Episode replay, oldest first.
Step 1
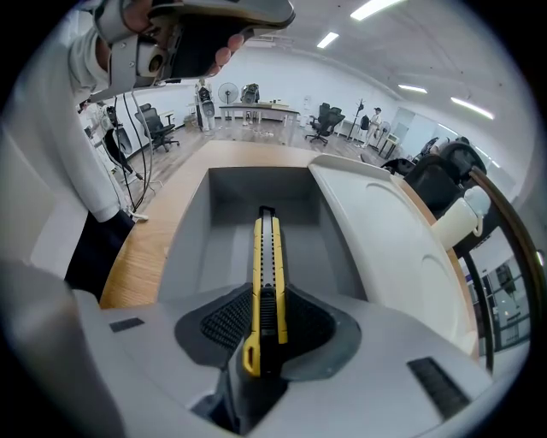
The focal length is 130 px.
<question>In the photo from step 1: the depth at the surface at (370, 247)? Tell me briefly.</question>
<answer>Roughly 7.5 centimeters.</answer>
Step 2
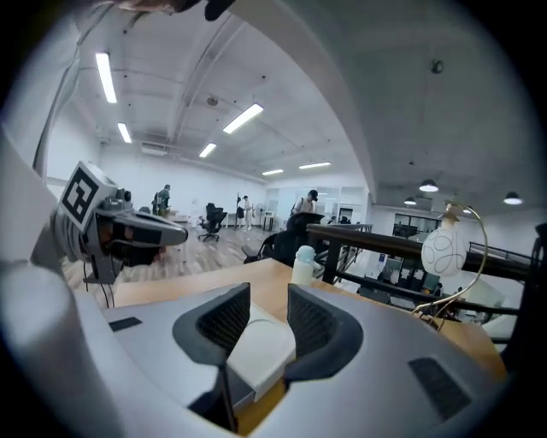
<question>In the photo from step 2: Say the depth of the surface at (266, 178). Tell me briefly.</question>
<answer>Estimated at 613.5 centimeters.</answer>
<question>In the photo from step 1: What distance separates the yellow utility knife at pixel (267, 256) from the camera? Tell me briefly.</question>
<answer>That's 11.5 centimeters.</answer>
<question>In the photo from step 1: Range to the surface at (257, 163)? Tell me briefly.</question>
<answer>26.7 centimeters.</answer>
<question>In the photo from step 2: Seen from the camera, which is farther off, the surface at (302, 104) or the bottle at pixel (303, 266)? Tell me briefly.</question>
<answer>The surface at (302, 104) is further.</answer>
